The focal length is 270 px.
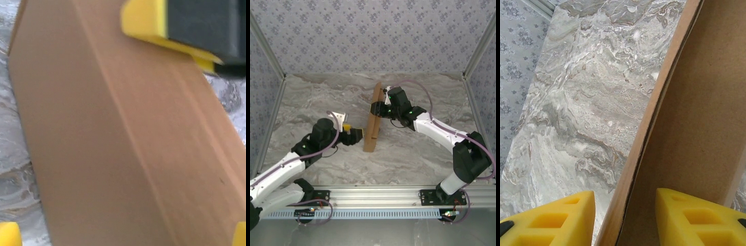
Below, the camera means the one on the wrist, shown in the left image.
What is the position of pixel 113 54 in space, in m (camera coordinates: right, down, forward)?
(-0.006, -0.043, 0.171)

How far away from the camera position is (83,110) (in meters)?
0.192

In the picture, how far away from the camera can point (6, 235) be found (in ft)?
0.268

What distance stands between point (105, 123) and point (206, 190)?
75 millimetres

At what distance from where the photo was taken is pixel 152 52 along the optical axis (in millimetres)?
160

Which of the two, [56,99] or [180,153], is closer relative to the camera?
[180,153]

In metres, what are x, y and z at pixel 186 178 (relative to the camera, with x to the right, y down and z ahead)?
(0.032, 0.028, 0.134)

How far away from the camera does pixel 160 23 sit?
0.136 meters

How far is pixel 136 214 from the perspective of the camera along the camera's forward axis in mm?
151

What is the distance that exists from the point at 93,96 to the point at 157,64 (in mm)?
50

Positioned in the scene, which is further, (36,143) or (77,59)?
(36,143)

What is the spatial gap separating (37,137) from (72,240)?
0.348 ft

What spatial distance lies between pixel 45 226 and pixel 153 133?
17.3cm

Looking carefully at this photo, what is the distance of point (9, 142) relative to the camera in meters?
0.288

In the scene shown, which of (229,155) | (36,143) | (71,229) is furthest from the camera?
(36,143)

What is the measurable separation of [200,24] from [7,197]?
229mm

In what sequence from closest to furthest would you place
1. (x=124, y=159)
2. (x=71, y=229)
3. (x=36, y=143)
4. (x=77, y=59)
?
(x=124, y=159)
(x=77, y=59)
(x=71, y=229)
(x=36, y=143)

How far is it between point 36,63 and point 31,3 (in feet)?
0.190

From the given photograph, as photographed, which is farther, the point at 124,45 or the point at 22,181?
the point at 22,181

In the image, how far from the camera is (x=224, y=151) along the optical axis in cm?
13.2

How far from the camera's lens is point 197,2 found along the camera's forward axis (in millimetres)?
130

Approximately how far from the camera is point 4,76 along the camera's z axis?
1.091ft

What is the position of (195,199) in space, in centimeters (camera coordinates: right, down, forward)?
(3.5, 3.7, 12.9)
